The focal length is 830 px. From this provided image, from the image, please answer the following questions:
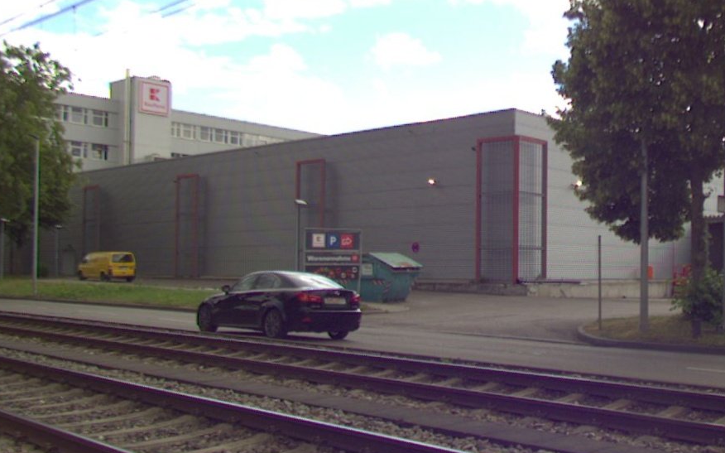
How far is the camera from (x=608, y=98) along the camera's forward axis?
18187 mm

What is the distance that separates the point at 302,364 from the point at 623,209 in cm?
1032

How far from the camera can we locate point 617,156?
1903 centimetres

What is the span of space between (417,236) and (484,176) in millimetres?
5870

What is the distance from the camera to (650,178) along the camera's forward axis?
1819 cm

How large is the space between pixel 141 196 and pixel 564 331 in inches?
2189

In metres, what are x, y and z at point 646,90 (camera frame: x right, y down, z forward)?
(6.06, -2.83, 16.97)

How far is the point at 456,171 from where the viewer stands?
149ft

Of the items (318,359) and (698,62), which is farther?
(698,62)

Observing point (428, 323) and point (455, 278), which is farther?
point (455, 278)

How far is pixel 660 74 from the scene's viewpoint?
1676 centimetres

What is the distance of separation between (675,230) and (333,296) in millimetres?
8900

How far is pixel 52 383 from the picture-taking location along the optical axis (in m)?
10.5

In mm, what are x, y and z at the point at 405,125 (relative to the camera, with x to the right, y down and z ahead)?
(2650, -5695, 48473)

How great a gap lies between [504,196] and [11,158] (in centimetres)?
2988

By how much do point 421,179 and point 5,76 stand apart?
24011mm

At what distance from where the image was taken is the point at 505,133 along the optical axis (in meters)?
42.8

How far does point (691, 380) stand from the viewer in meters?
10.1

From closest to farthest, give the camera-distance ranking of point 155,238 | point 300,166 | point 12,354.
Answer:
point 12,354 < point 300,166 < point 155,238

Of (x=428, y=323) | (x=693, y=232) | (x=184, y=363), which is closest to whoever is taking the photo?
(x=184, y=363)

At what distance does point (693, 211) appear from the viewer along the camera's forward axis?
1808 centimetres

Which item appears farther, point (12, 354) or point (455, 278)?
point (455, 278)

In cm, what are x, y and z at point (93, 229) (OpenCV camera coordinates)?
(-2216, 31, 7491)
